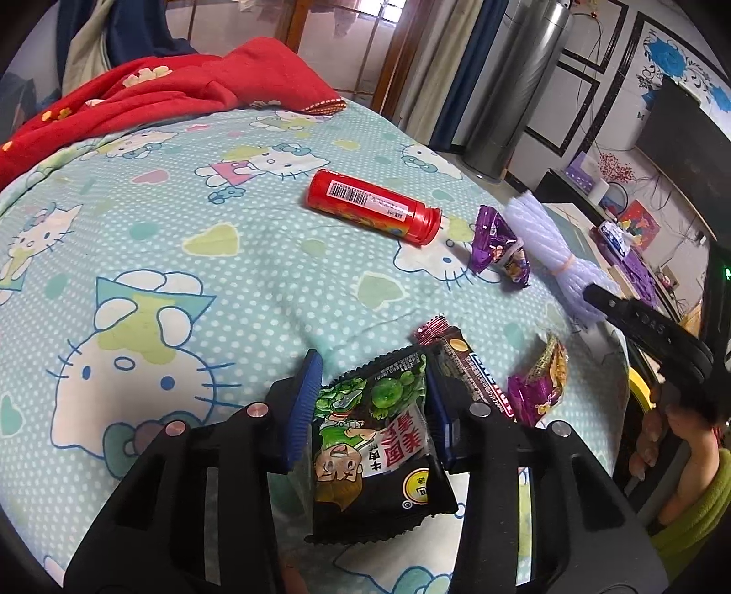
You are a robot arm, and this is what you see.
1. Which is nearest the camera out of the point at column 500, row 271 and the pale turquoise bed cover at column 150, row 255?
the pale turquoise bed cover at column 150, row 255
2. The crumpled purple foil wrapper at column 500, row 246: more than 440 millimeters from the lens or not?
no
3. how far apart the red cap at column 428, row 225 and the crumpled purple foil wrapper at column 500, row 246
59 millimeters
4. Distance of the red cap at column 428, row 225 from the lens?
197 millimeters
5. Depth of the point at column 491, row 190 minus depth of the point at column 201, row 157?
1740 millimeters
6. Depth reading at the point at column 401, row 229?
196 millimeters
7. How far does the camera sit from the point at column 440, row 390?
87 millimeters
